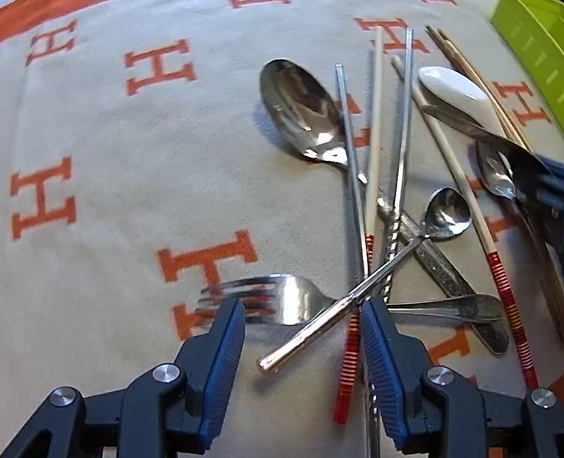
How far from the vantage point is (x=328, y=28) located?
0.237 meters

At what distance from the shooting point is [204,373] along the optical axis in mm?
80

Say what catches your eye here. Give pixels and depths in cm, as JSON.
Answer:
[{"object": "orange-and-grey H-patterned cloth", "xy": [81, 128], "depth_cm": 19.2}, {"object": "white ceramic spoon", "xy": [453, 90], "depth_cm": 20.3}, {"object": "fork", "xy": [276, 298], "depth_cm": 15.8}, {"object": "small steel spoon", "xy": [445, 214], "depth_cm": 18.4}, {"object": "big steel spoon", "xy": [300, 111], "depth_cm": 18.5}]

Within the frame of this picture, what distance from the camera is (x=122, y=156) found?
0.187m

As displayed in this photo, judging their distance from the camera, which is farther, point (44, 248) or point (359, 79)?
point (359, 79)

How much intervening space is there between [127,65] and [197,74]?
0.179ft

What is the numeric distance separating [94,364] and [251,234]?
10.4cm

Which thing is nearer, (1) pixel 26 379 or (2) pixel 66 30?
(1) pixel 26 379

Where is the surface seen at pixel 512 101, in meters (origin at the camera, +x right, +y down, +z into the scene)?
(0.186, -0.103, 0.230)

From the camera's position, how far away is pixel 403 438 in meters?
0.063

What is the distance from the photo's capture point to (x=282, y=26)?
23.4cm

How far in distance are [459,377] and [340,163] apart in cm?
14.0

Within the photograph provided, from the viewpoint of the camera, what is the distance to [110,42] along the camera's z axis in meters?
0.220

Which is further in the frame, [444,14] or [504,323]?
[444,14]

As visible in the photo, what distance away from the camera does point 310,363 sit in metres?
0.157

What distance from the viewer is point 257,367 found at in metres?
0.154

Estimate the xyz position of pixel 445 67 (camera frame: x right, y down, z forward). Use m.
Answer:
(0.126, -0.125, 0.234)

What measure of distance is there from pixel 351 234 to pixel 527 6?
33.9 cm
